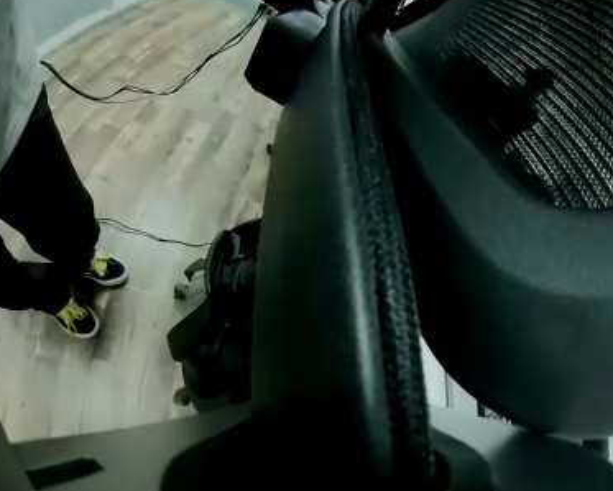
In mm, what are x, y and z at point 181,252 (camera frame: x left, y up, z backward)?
(523, -22, -998)

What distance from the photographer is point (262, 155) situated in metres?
1.48

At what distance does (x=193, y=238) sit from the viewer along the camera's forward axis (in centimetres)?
104.9

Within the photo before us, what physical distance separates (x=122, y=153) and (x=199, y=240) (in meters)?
0.56

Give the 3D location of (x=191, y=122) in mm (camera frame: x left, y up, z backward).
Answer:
(645, 689, -1280)

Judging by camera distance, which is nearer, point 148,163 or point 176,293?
point 176,293

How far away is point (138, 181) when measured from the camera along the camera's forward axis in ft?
3.28

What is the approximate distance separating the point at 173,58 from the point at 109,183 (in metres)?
1.10

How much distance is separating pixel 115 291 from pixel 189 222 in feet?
1.38

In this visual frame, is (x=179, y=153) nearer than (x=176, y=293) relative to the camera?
No

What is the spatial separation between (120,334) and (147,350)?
10.9 cm

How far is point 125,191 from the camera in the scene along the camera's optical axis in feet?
3.12

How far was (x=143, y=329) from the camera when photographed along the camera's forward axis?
0.80 metres

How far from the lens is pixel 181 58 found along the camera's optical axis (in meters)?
1.43

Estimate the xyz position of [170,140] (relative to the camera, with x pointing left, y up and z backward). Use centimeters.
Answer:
(69.6, 53.8, -116.3)

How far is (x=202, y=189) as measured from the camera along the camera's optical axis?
1.17 m

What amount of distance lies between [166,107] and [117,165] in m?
0.48

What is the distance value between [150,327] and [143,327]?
24mm

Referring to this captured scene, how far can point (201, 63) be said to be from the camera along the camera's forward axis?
1.51 metres

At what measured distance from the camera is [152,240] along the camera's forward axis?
3.102 ft
